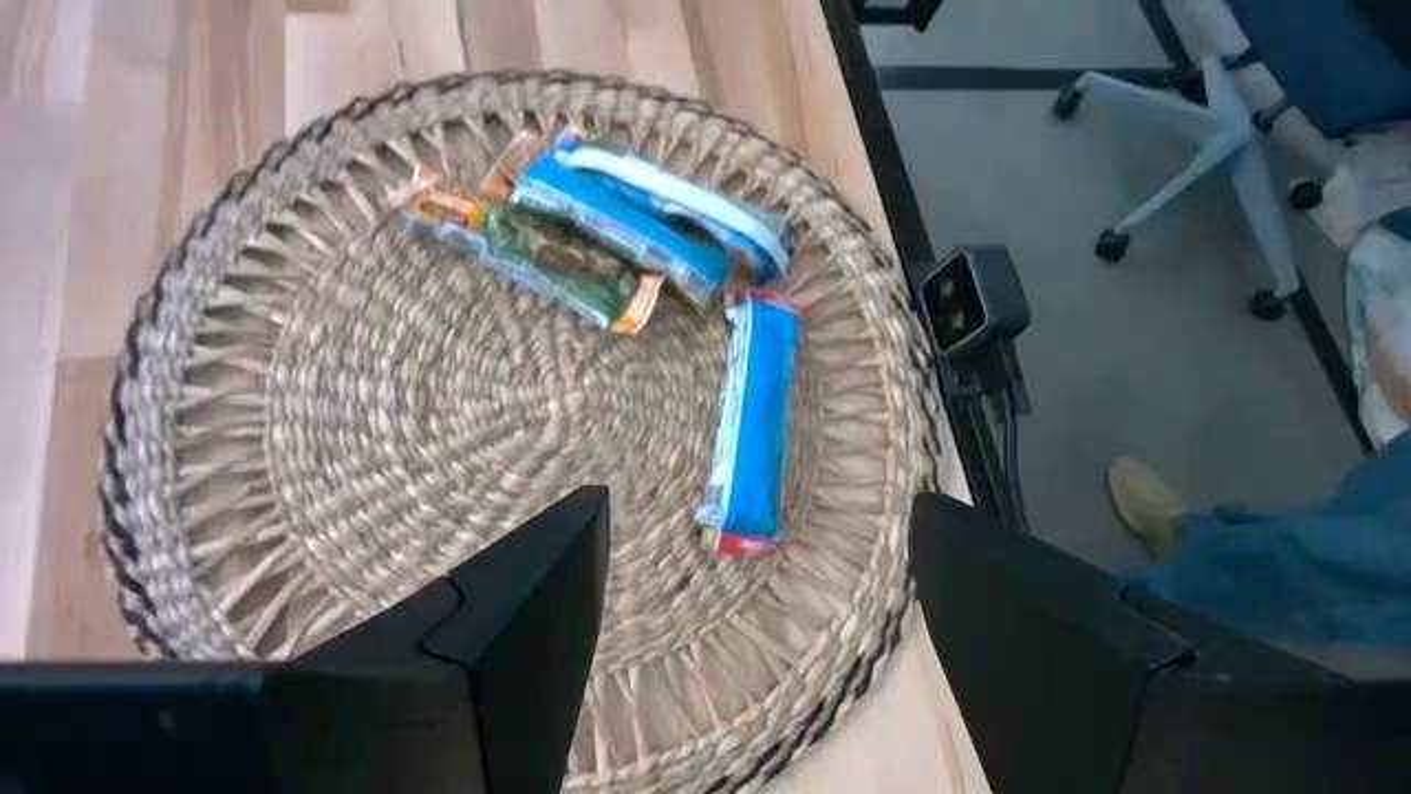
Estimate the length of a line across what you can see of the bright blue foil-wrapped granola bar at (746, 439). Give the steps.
True span ~ 12.8 cm
Endpoints: (737, 551), (759, 292)
Apparent span = sqrt((759 - 737)**2 + (551 - 292)**2) = 260 px
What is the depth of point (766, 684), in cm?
31.0
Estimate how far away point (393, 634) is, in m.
0.063
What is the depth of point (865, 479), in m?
0.353
